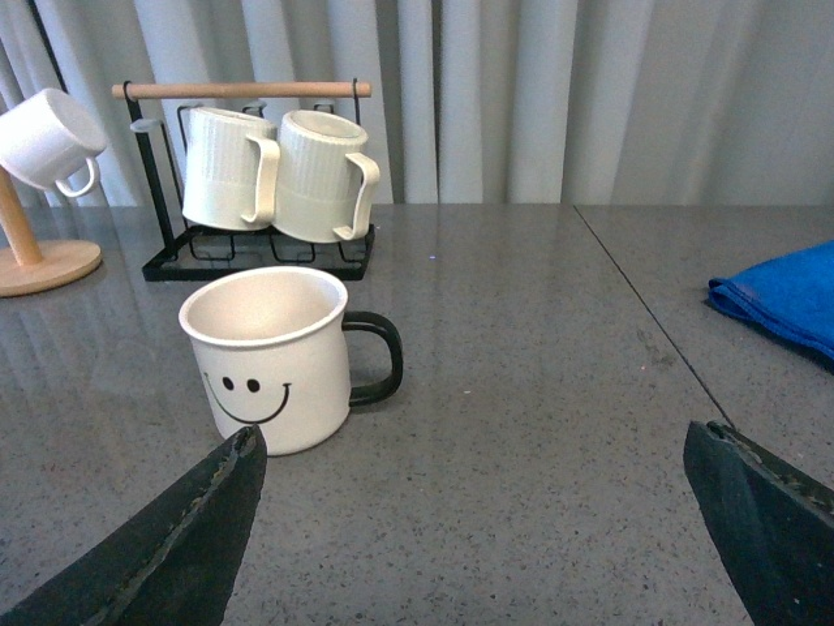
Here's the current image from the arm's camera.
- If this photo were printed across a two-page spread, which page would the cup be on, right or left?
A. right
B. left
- B.
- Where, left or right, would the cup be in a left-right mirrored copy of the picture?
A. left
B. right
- B.
